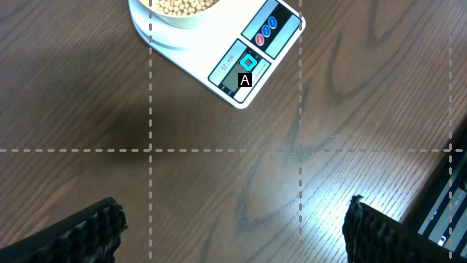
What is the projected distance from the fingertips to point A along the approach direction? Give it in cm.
24.4 cm

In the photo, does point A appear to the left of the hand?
No

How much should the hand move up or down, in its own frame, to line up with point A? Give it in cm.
1.8 cm up

